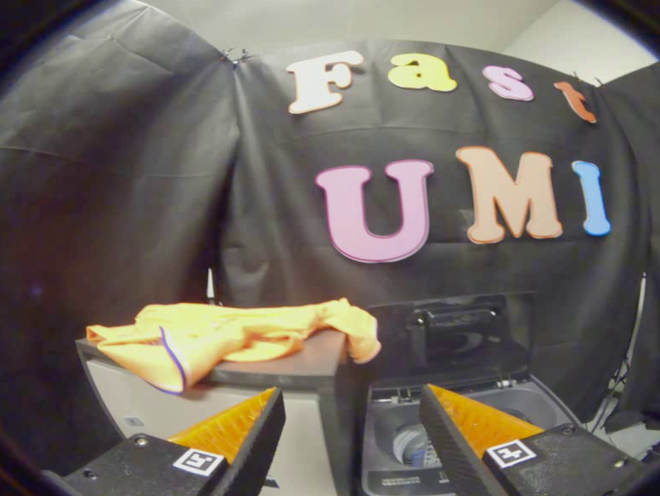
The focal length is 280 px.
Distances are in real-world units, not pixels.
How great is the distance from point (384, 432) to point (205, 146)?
36.01 inches

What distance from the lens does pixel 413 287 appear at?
0.692 m

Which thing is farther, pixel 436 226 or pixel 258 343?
pixel 436 226

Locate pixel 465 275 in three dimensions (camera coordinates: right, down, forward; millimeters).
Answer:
(351, 75, 663)

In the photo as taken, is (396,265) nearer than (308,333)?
No

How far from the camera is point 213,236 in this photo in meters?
0.743

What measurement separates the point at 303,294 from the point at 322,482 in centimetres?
57.4

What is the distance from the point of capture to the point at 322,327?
0.345 m

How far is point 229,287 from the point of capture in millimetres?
741

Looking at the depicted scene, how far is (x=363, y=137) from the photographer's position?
2.422 ft

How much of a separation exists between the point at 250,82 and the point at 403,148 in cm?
65.4

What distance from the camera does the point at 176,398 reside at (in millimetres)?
217

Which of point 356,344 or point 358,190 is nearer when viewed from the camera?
point 356,344

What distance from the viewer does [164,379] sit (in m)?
0.198

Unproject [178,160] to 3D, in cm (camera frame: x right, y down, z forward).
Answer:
(-41.0, -28.1, 64.2)

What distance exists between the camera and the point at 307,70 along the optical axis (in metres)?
0.809

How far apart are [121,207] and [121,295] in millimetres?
231
